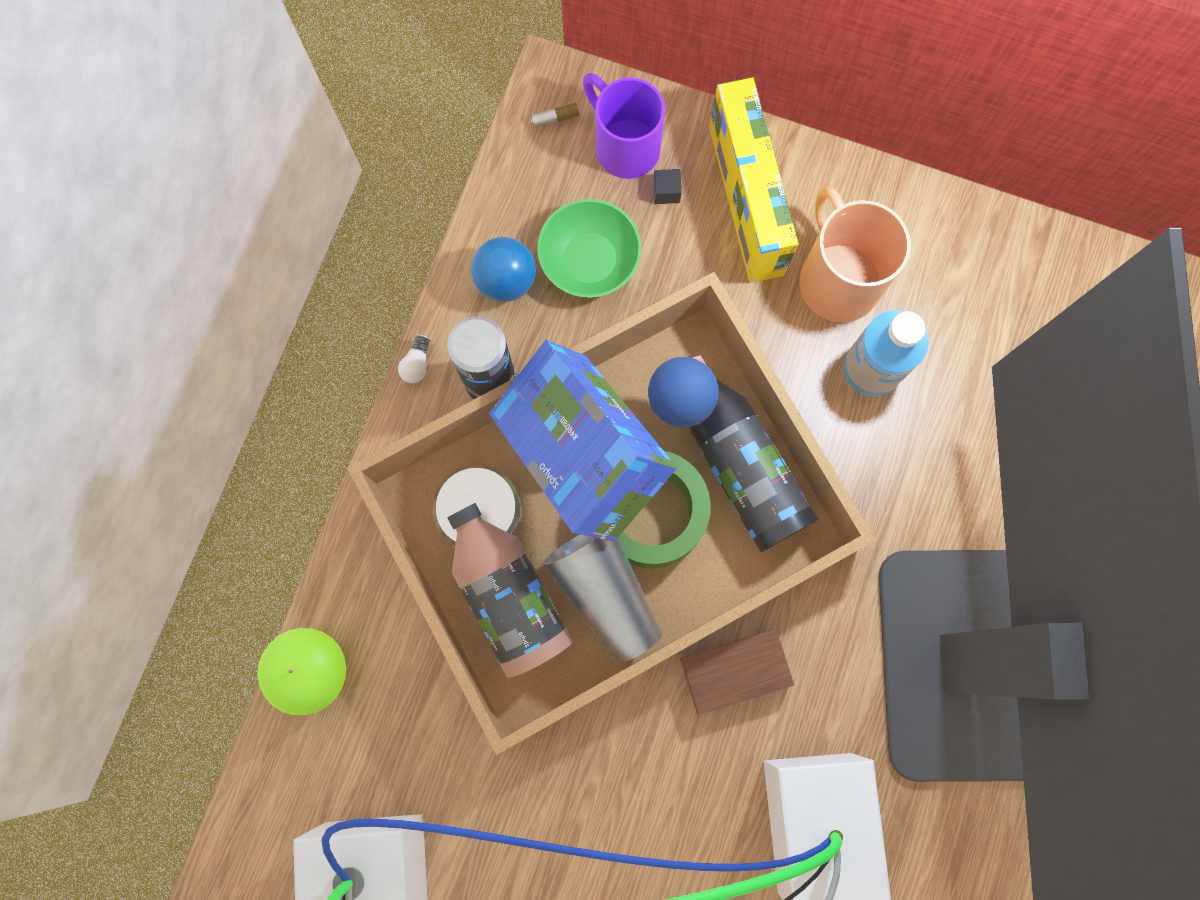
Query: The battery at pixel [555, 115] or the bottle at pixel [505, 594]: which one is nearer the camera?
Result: The bottle.
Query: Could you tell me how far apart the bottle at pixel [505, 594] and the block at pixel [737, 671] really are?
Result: I'd say 236 millimetres.
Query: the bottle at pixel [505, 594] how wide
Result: I'd say 68 millimetres.
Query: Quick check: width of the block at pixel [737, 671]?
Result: It's about 55 millimetres across.
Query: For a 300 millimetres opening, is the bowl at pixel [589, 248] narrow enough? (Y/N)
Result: Y
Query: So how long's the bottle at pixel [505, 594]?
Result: It measures roughly 158 millimetres.
